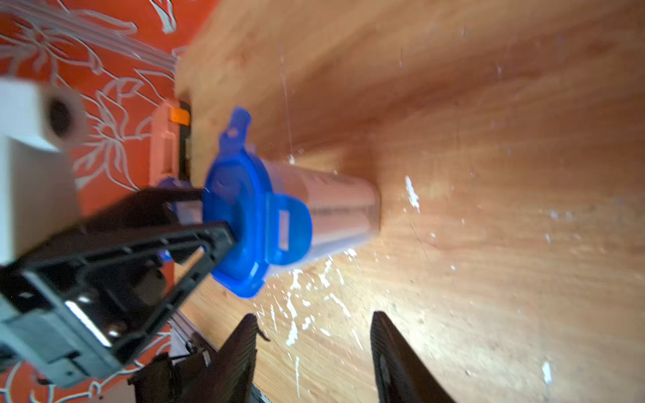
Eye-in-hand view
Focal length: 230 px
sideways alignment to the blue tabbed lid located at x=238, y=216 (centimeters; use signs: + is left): 5
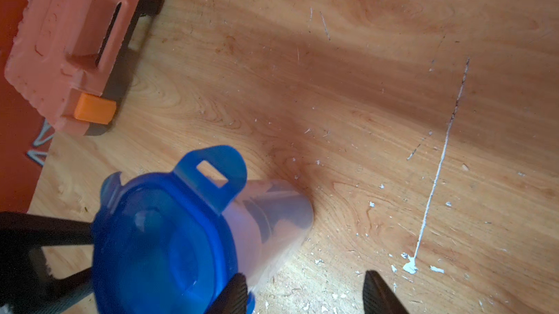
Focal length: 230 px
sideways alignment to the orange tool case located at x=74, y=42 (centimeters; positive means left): 30
